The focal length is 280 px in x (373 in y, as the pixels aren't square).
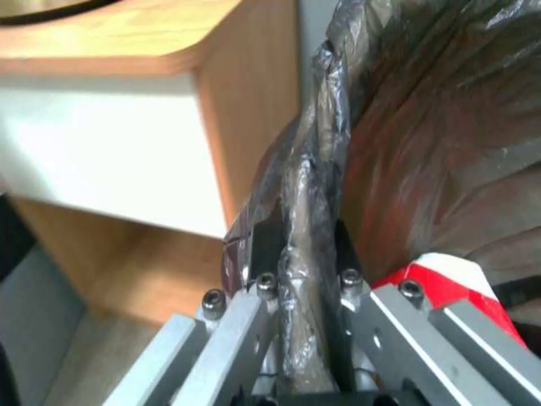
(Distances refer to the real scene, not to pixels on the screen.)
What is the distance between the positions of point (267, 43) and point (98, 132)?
0.173 metres

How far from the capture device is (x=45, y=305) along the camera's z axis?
489 millimetres

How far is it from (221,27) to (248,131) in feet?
0.251

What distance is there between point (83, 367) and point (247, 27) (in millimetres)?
554

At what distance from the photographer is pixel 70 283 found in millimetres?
498

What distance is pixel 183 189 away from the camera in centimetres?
20.9

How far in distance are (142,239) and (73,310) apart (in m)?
0.160

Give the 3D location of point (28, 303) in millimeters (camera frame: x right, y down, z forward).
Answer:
(-401, 120, 459)

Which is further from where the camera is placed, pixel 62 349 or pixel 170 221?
pixel 62 349

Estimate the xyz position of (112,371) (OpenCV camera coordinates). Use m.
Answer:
(-0.294, 0.229, 0.514)

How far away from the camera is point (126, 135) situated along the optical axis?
206mm

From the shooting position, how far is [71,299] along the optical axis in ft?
1.770

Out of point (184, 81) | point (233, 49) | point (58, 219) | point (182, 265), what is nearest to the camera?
point (184, 81)

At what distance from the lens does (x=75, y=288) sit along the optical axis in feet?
1.662

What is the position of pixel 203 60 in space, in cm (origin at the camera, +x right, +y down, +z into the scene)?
(-4.1, -6.8, 17.2)

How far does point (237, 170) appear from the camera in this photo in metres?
0.233

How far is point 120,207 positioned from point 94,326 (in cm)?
42.2

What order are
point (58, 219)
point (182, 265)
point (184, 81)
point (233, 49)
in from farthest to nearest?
point (182, 265), point (58, 219), point (233, 49), point (184, 81)

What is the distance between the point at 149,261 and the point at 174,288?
0.084m

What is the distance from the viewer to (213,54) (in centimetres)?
18.2

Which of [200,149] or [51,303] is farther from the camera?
[51,303]

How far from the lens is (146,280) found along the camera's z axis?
21.64 inches

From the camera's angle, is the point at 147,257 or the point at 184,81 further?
the point at 147,257
